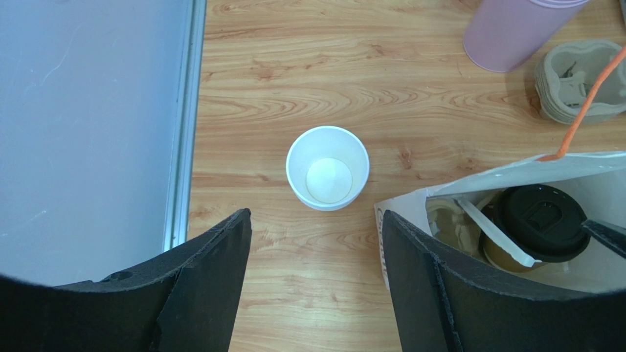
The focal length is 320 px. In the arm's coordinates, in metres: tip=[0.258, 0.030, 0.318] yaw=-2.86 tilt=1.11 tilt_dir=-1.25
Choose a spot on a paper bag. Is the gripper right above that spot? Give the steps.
Paper bag: pixel (603, 264)
Where the gripper would land: (335, 242)
Error right in the image ≈ 0.278 m
Error up in the image ≈ -0.024 m
Image right, in the arm's axes = (cos(yaw), sin(yaw)) = (cos(-2.86), sin(-2.86)) = (-0.961, -0.278)
Image up, in the arm's axes = (-sin(yaw), cos(yaw)) = (0.278, -0.961)
Move = error right × image right + error up × image up = 0.278 × (-0.961, -0.278) + (-0.024) × (0.278, -0.961) = (-0.274, -0.054) m
Goal = tip + move = (0.258, 0.030) + (-0.274, -0.054) = (-0.016, -0.024) m
Length of the move = √((-0.274)² + (-0.054)²) = 0.279 m
Lined up (within 0.02 m)? 0.279 ≥ 0.02, so no
